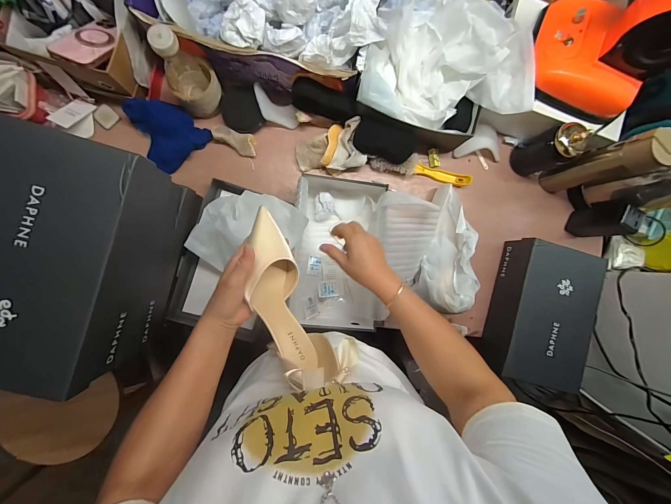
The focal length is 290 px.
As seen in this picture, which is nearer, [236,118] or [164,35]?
[164,35]

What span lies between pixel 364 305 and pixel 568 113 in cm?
57.1

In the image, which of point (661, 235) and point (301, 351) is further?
point (661, 235)

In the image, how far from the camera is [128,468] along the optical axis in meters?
0.31

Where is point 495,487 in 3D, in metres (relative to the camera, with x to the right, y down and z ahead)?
(0.115, 0.170, 0.209)

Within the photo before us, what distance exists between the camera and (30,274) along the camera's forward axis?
1.109 ft

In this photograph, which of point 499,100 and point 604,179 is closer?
point 499,100

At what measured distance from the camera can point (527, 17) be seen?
1.936ft

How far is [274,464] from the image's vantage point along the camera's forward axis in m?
0.24

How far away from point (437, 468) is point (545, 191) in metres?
0.73

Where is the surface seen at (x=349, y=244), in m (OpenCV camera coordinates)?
(0.022, -0.013, 0.467)

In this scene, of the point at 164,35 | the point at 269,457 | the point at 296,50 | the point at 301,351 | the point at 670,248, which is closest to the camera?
the point at 269,457

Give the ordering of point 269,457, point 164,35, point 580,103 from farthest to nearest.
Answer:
point 580,103 → point 164,35 → point 269,457

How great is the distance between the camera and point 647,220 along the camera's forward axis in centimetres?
69.6

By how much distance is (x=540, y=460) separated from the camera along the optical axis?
24.0cm

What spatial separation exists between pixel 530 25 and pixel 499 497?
2.594 feet

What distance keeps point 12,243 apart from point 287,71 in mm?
483

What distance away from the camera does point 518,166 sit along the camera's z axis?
712mm

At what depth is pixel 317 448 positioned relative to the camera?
0.25 m

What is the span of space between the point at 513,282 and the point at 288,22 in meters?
0.69

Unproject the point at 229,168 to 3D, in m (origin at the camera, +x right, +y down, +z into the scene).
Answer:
(-0.231, -0.182, 0.632)

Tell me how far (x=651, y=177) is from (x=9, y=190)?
110.3 cm

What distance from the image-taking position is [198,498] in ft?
0.73
